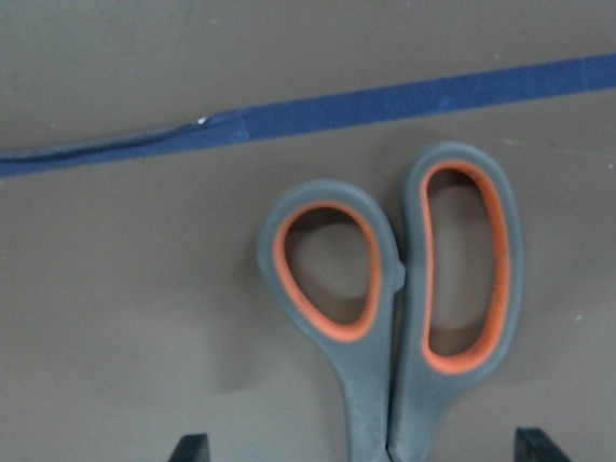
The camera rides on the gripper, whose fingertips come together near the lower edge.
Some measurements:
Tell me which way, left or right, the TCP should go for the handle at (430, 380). right
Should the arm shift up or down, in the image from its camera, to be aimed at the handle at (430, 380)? up
